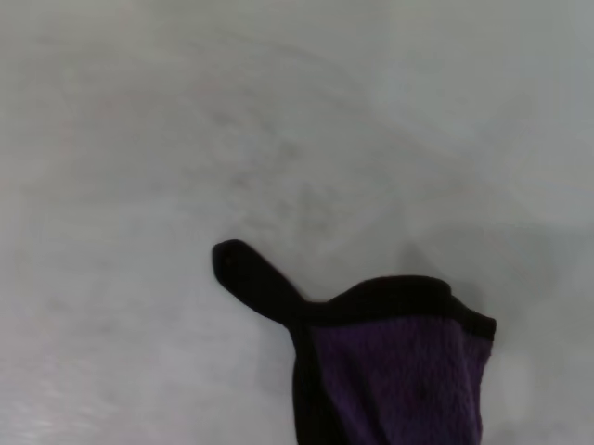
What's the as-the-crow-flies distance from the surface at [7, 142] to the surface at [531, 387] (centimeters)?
The distance is about 22.8 cm.
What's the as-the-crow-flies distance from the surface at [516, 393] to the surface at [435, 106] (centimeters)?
The distance is about 11.9 cm.
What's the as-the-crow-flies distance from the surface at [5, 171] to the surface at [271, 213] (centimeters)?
The distance is about 10.5 cm.
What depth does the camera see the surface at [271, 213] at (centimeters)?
About 22.5 cm from the camera.
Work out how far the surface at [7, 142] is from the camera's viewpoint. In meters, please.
Around 0.223 m.
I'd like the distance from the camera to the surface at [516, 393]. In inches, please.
Around 8.8 in.
